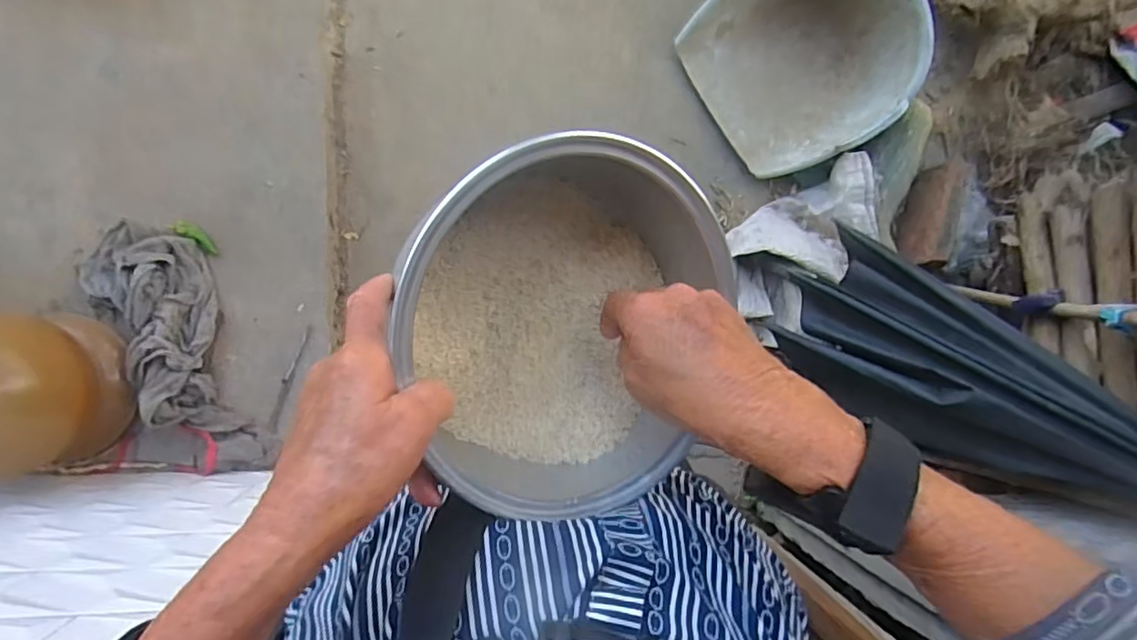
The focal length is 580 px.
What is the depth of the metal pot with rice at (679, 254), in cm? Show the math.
Endpoints: (561, 130), (561, 519)
Real span ≈ 23.6 cm
Span in pixels = 519 - 130 = 389 px
Depth = focal length · real span / span in pixels = 580 · 23.6 / 389 = 35.2 cm
